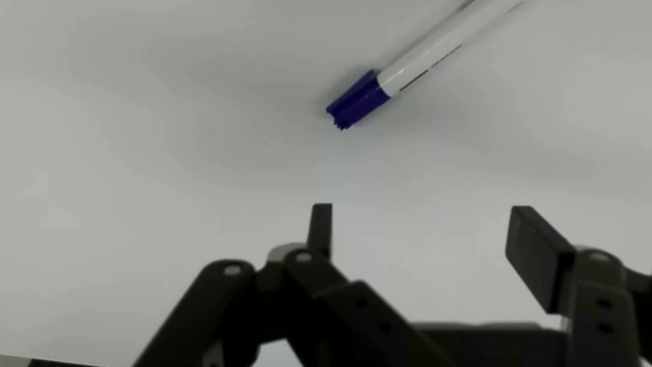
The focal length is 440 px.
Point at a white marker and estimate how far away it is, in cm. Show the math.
Pixel: (379, 85)
Endpoints: (428, 34), (446, 58)
Span in pixels = √((446 - 428)² + (58 - 34)²) = 30 px
True span ≈ 1.7 cm
Distance = focal length × true span / span in pixels = 440 × 1.7 / 30 = 24.9 cm
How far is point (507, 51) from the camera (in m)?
0.245
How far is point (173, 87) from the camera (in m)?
0.274
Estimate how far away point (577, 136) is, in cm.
27.7
